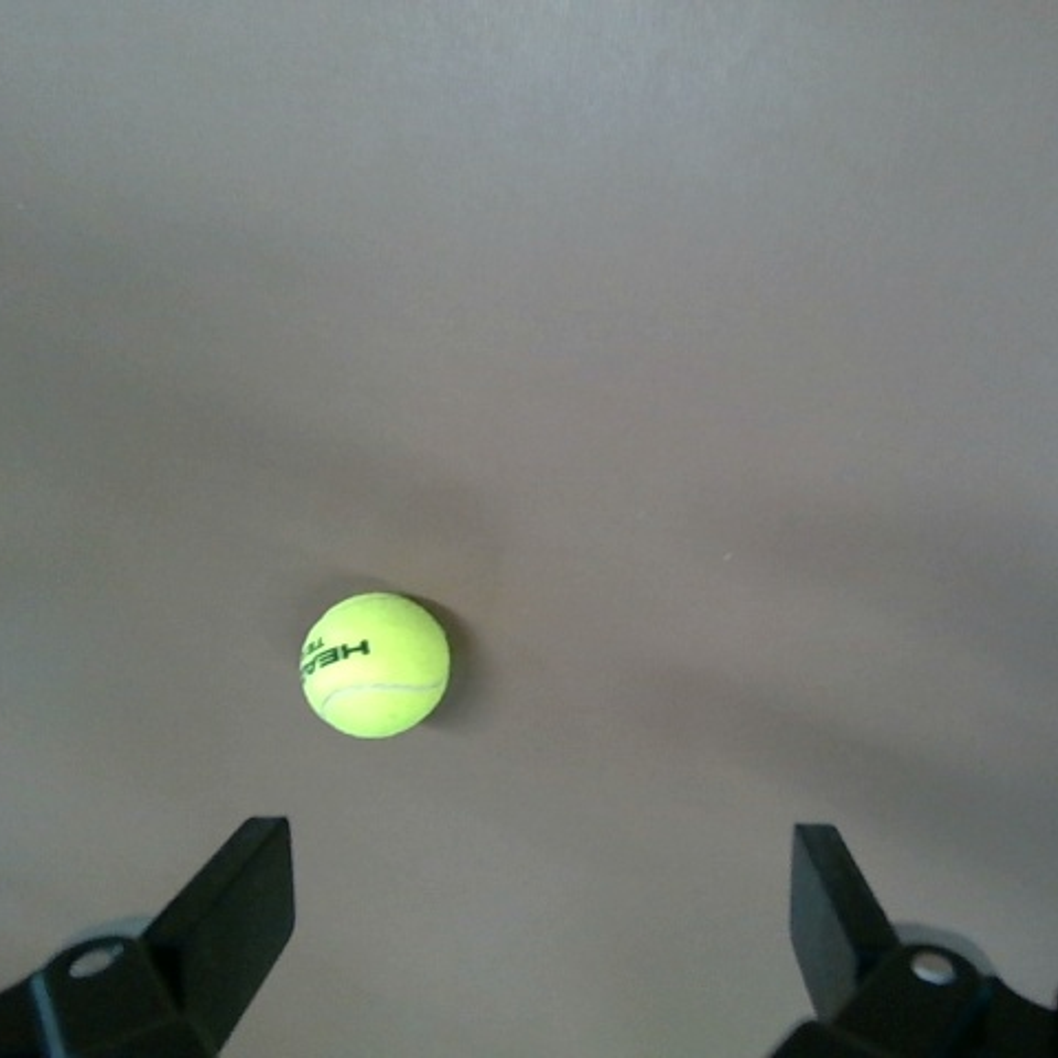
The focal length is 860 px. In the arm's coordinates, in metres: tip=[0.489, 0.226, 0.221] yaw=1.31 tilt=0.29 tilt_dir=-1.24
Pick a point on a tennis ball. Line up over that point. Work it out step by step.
Tennis ball: pixel (375, 651)
Where the gripper would land: (696, 537)
Error right in the image ≈ -0.134 m
Error up in the image ≈ -0.048 m
Image right, in the arm's axes = (cos(yaw), sin(yaw)) = (cos(1.31), sin(1.31)) = (0.258, 0.966)
Image up, in the arm's axes = (-sin(yaw), cos(yaw)) = (-0.966, 0.258)
Move = error right · image right + error up · image up = -0.134 · (0.258, 0.966) + (-0.048) · (-0.966, 0.258) = (0.012, -0.142) m
Target = tip + move = (0.489, 0.226) + (0.012, -0.142) = (0.501, 0.084) m
Length of the move = √(0.012² + (-0.142)²) = 0.143 m
Lined up to begin with (within 0.02 m)? 0.143 ≥ 0.02, so no
